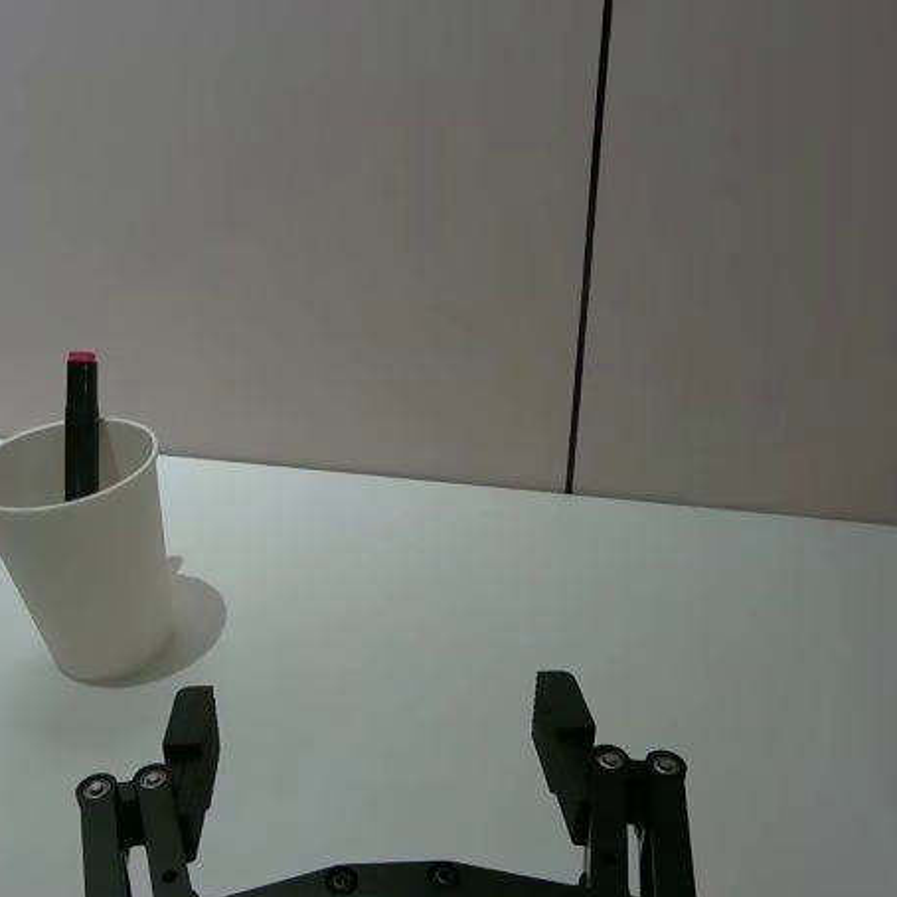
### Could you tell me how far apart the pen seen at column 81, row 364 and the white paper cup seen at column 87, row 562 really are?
10.5 cm

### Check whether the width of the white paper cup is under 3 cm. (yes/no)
No

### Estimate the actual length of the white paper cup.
13.1 cm

